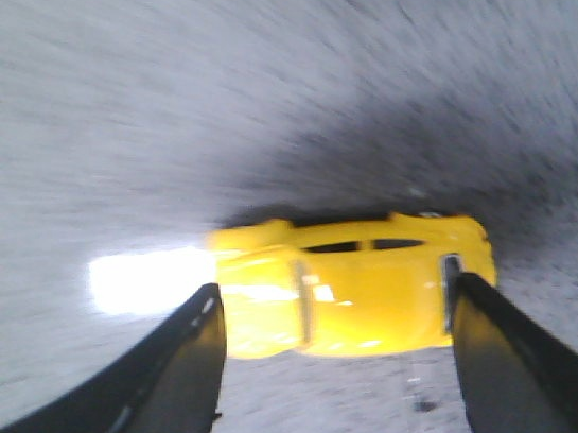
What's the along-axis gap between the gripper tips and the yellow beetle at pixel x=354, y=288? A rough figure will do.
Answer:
About 0.05 meters, forward only.
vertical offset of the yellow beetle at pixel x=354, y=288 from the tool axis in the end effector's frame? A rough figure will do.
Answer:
Shift 0.02 meters down.
